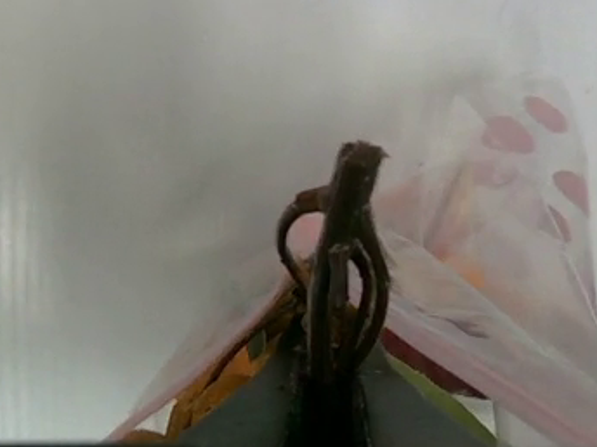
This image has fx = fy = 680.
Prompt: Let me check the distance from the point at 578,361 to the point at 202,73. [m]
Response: 0.290 m

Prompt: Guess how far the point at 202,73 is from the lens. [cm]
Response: 33.5 cm

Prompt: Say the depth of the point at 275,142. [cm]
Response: 35.0 cm

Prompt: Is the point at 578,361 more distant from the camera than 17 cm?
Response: yes

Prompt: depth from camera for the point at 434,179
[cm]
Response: 38.3 cm

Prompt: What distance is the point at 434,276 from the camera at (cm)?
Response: 37.4 cm

